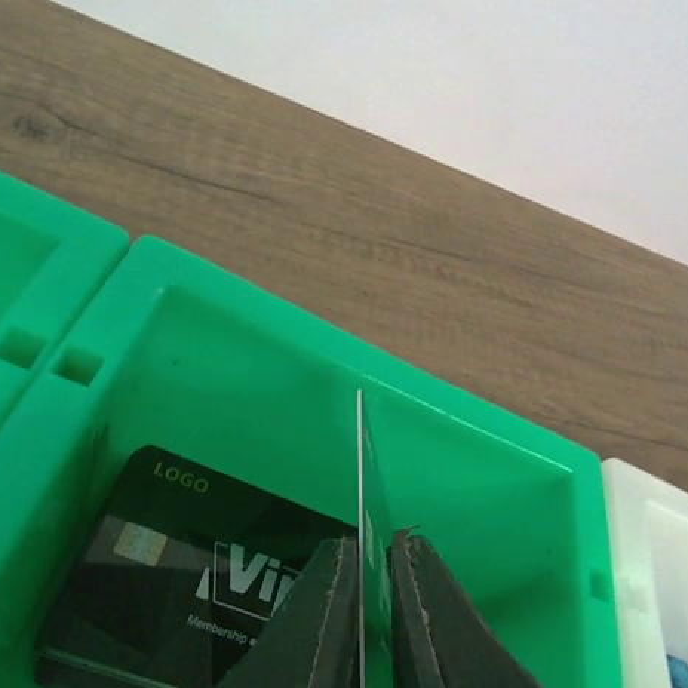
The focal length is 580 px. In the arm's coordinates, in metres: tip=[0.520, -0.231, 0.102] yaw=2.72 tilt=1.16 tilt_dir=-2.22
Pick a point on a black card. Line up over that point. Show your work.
Black card: at (193, 556)
Going straight down, the gripper lands at: (228, 667)
Gap right in the picture ≈ -0.018 m
Gap up in the picture ≈ 0.021 m
Picture right, in the arm's axes = (cos(yaw), sin(yaw)) = (cos(2.72), sin(2.72)) = (-0.912, 0.409)
Picture up, in the arm's axes = (-sin(yaw), cos(yaw)) = (-0.409, -0.912)
Move = gap right × picture right + gap up × picture up = -0.018 × (-0.912, 0.409) + 0.021 × (-0.409, -0.912) = (0.008, -0.027) m
Goal = tip + move = (0.520, -0.231) + (0.008, -0.027) = (0.528, -0.258) m
Distance to move = √(0.008² + (-0.027)²) = 0.028 m
Lined up before moving (within 0.02 m)? 0.028 ≥ 0.02, so no
